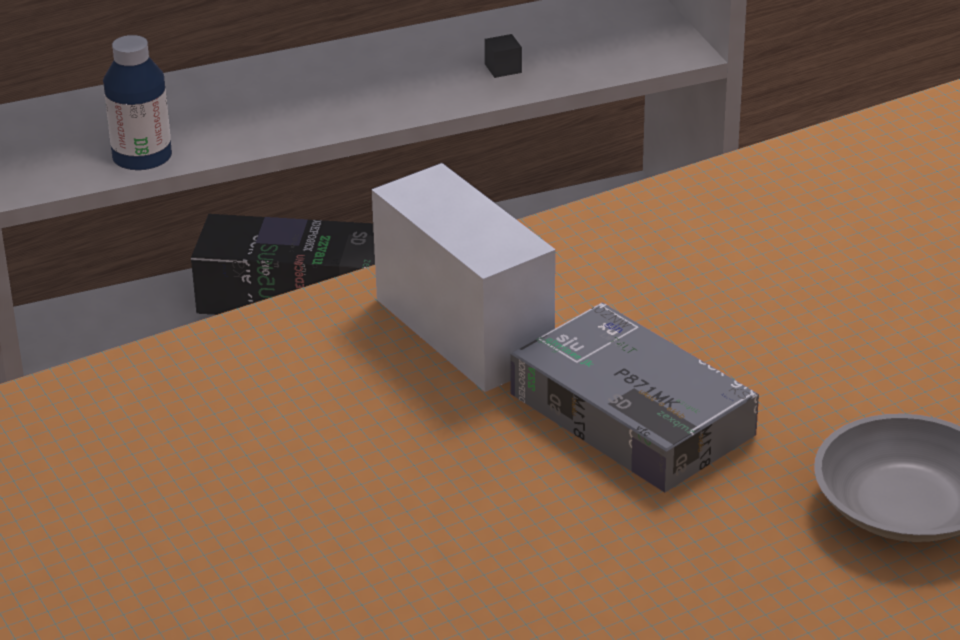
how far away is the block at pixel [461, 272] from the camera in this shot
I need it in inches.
41.7 inches
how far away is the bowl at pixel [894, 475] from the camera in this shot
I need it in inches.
40.3 inches
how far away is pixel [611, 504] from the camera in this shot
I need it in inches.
40.0 inches
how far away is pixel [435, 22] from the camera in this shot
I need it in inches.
92.3 inches
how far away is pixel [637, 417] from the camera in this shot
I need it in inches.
40.4 inches
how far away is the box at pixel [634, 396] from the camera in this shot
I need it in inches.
40.8 inches
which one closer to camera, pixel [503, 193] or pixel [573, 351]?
pixel [573, 351]
